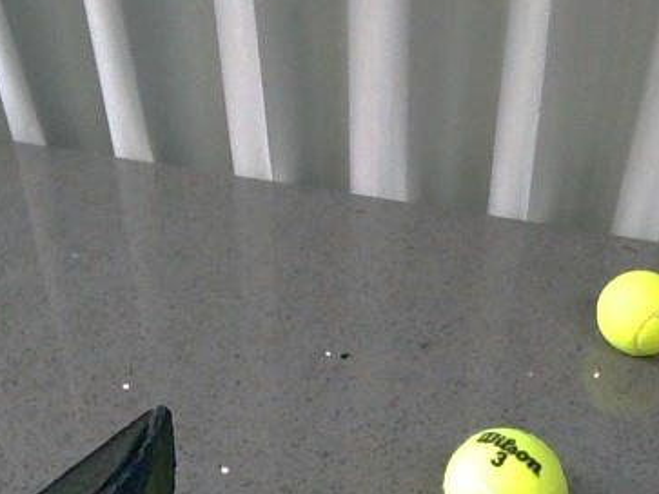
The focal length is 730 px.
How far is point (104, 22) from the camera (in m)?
0.753
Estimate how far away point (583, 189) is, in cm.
73.3
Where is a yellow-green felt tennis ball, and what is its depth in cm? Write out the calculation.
Pixel: (505, 489)
Opposite edges: (445, 491), (567, 491)
Size in the image = 567 − 445 = 122 px
Actual size ≈ 6.5 cm
Depth = focal length × actual size / size in the image = 730 × 6.5 / 122 = 38.9 cm
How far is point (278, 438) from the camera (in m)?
0.469
